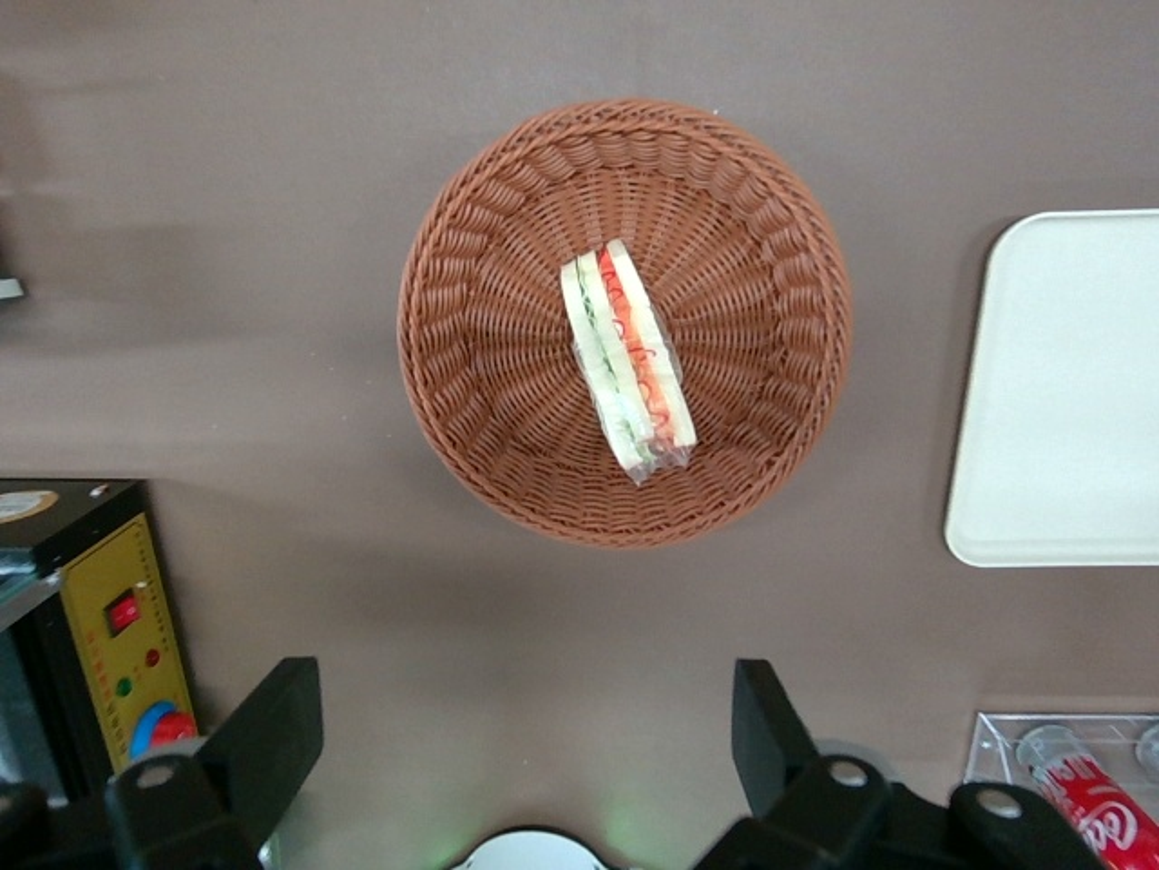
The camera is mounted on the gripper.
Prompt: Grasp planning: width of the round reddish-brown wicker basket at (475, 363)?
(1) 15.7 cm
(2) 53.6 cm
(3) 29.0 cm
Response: (3) 29.0 cm

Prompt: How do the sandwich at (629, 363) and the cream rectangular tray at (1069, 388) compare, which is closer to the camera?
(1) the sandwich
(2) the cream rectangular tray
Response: (1) the sandwich

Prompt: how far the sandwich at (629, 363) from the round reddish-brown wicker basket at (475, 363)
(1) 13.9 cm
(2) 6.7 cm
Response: (1) 13.9 cm

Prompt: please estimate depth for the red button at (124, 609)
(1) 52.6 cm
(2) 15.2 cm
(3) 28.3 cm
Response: (1) 52.6 cm

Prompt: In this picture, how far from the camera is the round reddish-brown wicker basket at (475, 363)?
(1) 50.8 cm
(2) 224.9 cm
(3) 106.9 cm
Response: (1) 50.8 cm

